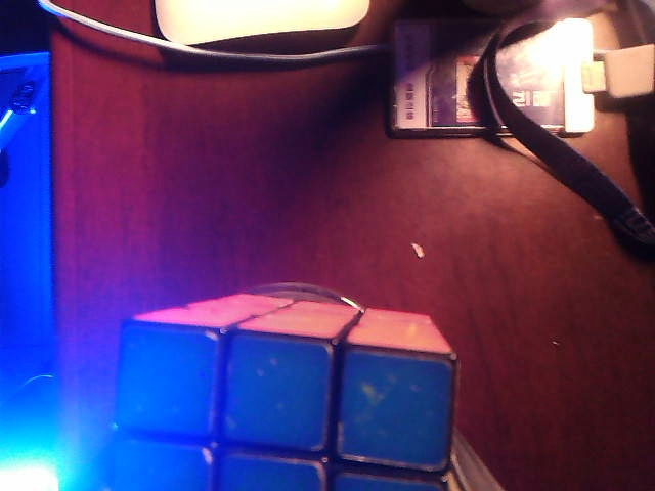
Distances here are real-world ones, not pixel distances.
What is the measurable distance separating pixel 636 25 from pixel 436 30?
0.352ft

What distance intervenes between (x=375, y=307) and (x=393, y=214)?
50 millimetres

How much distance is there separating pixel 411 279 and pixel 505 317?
5.1 cm

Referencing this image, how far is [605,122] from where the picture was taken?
24.8cm

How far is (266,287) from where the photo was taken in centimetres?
23.8

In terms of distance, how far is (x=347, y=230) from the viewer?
9.57 inches

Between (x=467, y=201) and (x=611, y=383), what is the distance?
116 millimetres

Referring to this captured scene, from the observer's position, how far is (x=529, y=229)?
243mm

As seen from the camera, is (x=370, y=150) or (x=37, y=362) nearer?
(x=370, y=150)

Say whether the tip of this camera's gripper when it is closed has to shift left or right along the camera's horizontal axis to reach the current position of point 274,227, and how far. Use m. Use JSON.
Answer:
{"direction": "left", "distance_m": 0.022}

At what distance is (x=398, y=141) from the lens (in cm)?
24.8

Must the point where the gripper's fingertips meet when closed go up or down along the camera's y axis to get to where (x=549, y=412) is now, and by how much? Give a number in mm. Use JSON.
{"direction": "down", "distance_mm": 47}

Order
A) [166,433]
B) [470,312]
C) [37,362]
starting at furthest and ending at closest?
[37,362] > [470,312] > [166,433]

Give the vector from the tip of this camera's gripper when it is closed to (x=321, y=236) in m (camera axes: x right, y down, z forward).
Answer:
(0.003, -0.041, 0.147)

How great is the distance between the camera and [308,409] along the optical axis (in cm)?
7.5

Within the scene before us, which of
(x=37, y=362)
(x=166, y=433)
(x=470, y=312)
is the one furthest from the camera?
(x=37, y=362)

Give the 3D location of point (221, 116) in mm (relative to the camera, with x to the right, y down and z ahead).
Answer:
(-60, -69, 250)

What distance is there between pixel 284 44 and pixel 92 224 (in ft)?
0.452

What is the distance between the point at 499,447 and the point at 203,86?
0.241 metres

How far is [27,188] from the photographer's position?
100.5 centimetres

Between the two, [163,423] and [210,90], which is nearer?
[163,423]

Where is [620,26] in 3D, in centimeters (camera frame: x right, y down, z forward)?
(15.6, -11.8, 25.2)

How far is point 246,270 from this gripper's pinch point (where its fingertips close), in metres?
0.152

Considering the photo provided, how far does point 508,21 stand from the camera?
0.792 feet

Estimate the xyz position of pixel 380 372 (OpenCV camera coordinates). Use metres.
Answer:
(0.007, 0.021, 0.074)

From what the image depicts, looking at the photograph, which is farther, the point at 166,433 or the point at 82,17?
the point at 82,17

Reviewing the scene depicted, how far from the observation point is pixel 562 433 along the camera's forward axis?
0.758ft
